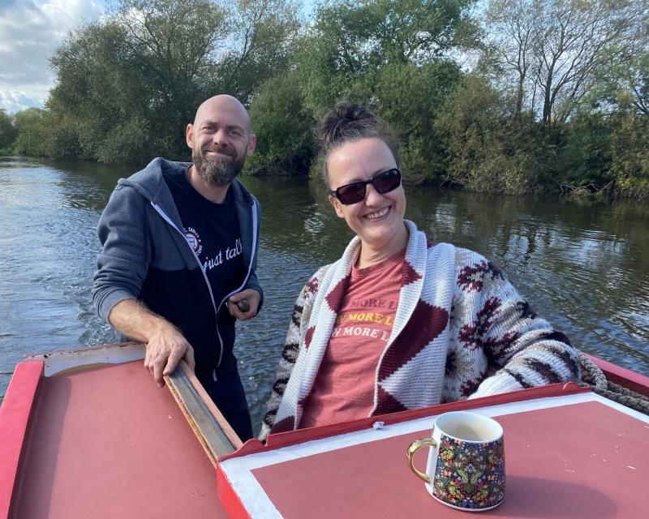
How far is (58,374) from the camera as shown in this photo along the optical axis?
1.83 metres

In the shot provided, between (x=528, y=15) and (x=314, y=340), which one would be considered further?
(x=528, y=15)

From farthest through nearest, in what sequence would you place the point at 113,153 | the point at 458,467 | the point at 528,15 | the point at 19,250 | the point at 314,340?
1. the point at 113,153
2. the point at 528,15
3. the point at 19,250
4. the point at 314,340
5. the point at 458,467

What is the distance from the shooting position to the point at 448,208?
15.6 meters

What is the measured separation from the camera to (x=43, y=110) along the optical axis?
48.4 metres

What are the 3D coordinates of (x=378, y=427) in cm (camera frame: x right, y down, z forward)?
(13, 40, 118)

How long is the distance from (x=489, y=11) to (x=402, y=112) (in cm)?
529

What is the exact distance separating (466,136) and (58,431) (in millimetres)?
21764

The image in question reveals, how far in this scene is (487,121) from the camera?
20562 millimetres

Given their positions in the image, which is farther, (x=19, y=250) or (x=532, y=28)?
(x=532, y=28)

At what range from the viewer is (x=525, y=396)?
1.33 meters

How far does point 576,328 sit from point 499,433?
5913 mm

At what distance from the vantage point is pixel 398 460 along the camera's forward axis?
3.51ft

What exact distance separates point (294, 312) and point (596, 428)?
1.31 m

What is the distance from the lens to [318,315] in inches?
80.0

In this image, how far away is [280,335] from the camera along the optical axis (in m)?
5.70

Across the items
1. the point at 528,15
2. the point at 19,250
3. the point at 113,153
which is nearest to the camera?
the point at 19,250

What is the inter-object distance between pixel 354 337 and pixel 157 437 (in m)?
0.77

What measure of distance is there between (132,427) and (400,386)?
2.84 feet

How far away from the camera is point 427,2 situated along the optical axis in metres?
23.2

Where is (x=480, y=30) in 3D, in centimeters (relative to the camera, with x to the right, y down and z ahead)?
(679, -997, 2144)

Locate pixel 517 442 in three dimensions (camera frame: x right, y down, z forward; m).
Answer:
(0.45, 0.42, 1.14)

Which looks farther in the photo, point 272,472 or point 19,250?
point 19,250
